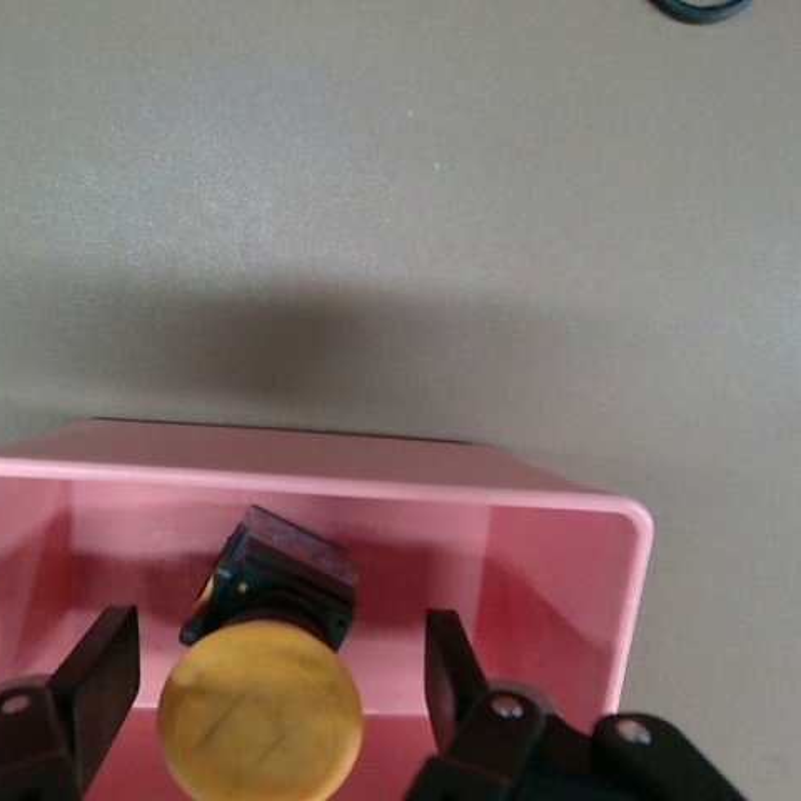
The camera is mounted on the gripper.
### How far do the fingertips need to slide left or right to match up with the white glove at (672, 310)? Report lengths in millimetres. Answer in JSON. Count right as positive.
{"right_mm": null}

### What's the range from the camera to the yellow cap? Report lengths in millimetres. Answer in JSON.
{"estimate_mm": 116}

